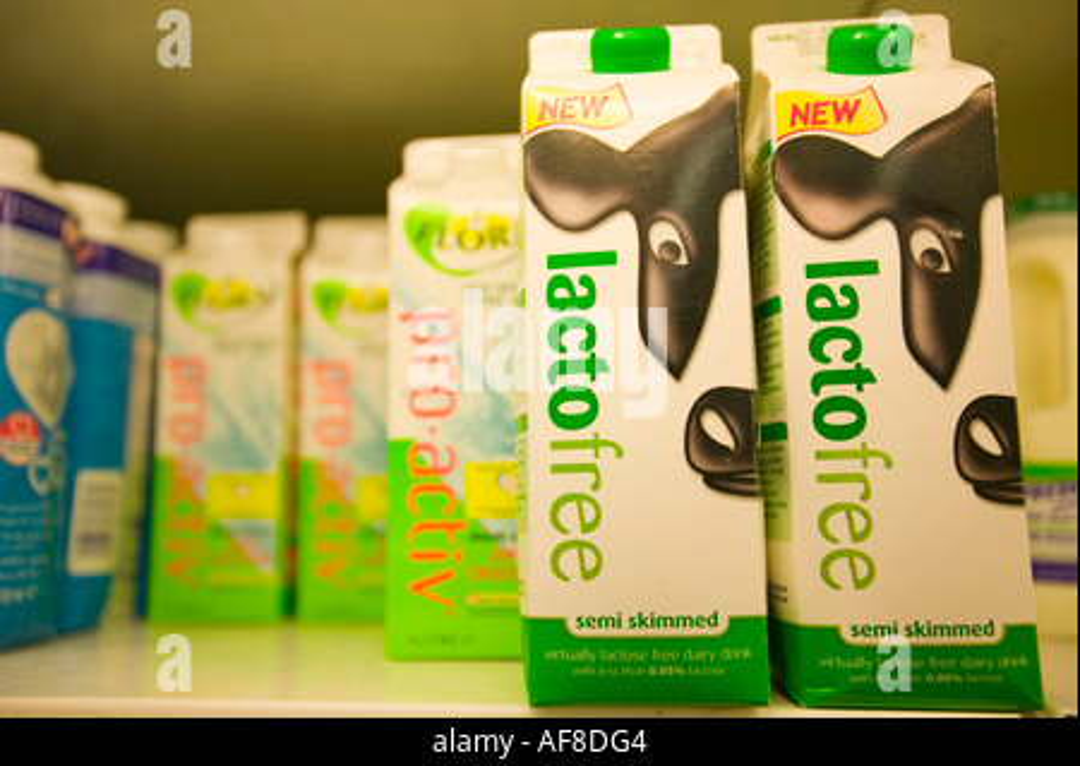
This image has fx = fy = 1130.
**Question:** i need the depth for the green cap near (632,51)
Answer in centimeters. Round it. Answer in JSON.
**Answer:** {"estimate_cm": 41}

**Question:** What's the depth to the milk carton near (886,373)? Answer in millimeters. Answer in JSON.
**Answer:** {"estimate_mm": 382}

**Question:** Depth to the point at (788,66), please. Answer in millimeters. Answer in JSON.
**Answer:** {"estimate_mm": 408}

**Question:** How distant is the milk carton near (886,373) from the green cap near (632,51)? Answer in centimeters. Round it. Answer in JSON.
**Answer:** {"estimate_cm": 15}

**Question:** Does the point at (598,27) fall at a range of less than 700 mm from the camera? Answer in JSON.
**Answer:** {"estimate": true}

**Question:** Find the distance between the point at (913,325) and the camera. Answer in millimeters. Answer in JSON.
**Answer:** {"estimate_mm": 382}

